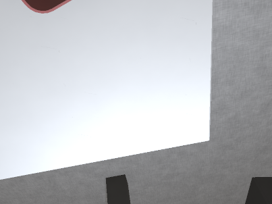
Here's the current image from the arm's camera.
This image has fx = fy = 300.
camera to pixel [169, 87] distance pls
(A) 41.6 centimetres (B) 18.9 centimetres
A
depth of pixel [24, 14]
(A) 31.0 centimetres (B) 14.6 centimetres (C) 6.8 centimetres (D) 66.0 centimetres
A
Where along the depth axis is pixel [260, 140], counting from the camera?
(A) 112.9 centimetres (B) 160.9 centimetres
B
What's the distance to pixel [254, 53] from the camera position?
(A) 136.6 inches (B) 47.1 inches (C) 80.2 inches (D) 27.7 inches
B
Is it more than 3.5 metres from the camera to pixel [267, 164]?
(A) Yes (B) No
B
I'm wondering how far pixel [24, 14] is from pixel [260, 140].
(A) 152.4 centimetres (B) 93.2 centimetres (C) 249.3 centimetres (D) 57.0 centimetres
A
